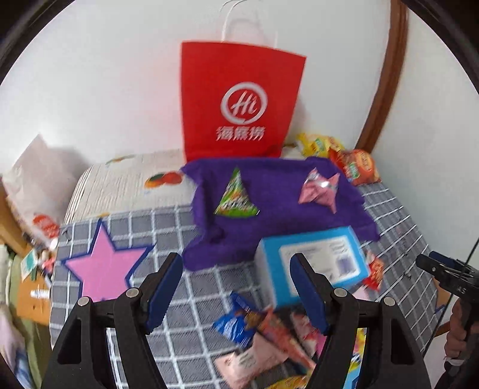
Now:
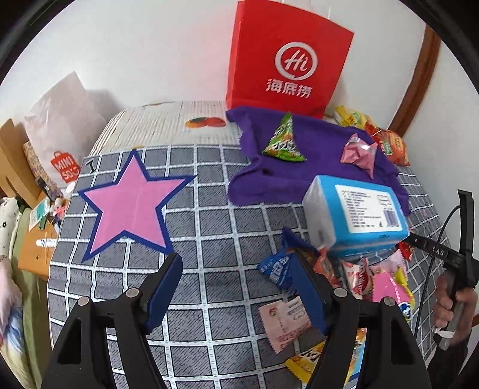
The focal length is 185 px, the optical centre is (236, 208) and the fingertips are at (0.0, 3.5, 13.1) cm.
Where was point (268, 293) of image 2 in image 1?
[223, 347]
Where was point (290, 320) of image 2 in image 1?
[243, 368]
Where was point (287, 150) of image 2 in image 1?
[237, 208]
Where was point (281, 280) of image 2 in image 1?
[232, 337]
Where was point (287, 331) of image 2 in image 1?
[242, 376]
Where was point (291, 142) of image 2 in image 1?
[241, 199]
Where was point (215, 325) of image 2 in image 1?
[183, 372]
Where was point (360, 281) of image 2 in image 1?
[314, 328]
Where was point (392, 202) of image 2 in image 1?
[349, 245]
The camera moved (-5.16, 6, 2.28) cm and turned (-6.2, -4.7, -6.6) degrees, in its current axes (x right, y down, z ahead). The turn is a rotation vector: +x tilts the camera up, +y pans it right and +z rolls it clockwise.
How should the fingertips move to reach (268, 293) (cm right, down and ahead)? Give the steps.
Same point in image 1: (223, 347)
Lens distortion: too large to triangulate
Depth by eye ~ 17.7 cm
Right of the camera ~ 3.4 cm
Down from the camera ~ 8.9 cm
From the fingertips = (right, down, depth) - fingertips = (3.4, 8.9, 17.7) - (0.0, 3.5, 13.1) = (3.4, 5.4, 4.6) cm
Between the fingers? no
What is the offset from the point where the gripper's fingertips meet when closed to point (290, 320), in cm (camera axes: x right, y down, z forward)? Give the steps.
Same point in image 1: (243, 368)
Lens distortion: too large to triangulate
Depth by eye ~ 14.8 cm
Right of the camera ~ 5.2 cm
Down from the camera ~ 10.8 cm
From the fingertips = (right, down, depth) - fingertips = (5.2, 10.8, 14.8) - (0.0, 3.5, 13.1) = (5.2, 7.3, 1.7) cm
Between the fingers? no
